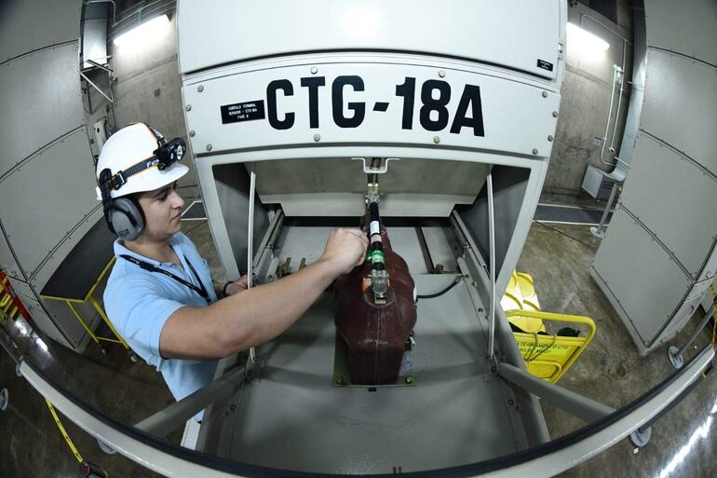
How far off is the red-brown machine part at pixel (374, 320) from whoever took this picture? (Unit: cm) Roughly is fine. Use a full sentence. The range from the camera to the red-brown machine part at pixel (374, 320) is 107 cm.
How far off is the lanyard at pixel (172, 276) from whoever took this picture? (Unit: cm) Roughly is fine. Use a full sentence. The range from the camera to the lanyard at pixel (172, 276) is 113 cm.
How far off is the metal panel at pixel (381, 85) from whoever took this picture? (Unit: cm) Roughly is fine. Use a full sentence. The range from the camera to the metal panel at pixel (381, 85) is 110 cm.
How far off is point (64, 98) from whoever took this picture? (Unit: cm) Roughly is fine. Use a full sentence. The range from the camera to point (64, 98) is 177 cm.
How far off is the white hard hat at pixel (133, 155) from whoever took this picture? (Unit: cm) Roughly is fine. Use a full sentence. The range from the camera to the white hard hat at pixel (133, 155) is 106 cm.
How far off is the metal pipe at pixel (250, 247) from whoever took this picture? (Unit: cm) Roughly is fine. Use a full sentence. The range from the camera to the metal pipe at pixel (250, 247) is 132 cm.
